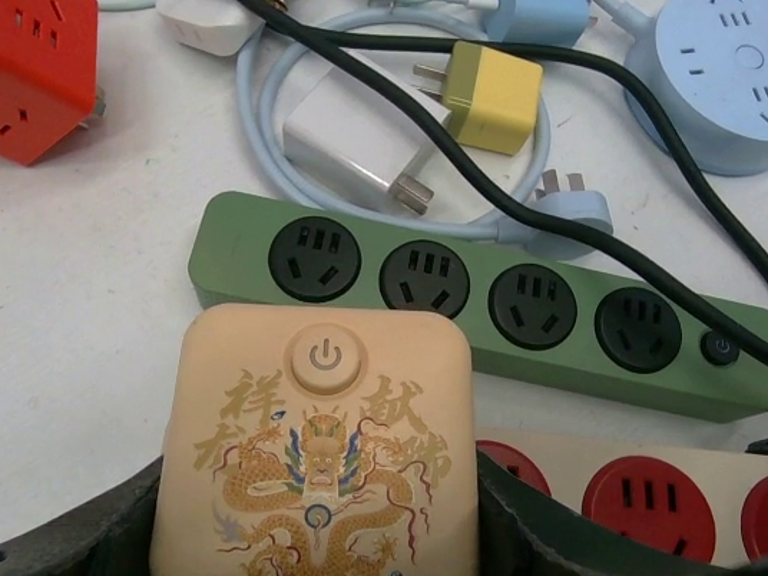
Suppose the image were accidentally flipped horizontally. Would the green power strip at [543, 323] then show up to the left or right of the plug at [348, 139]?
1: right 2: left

2: left

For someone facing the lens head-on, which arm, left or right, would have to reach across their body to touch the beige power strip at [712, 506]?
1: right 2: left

1: right

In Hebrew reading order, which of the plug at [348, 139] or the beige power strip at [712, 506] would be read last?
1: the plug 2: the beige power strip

1: the plug

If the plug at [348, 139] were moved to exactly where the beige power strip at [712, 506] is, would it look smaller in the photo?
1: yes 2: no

2: no

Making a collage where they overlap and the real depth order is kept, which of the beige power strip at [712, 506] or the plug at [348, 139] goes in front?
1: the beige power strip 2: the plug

1: the beige power strip

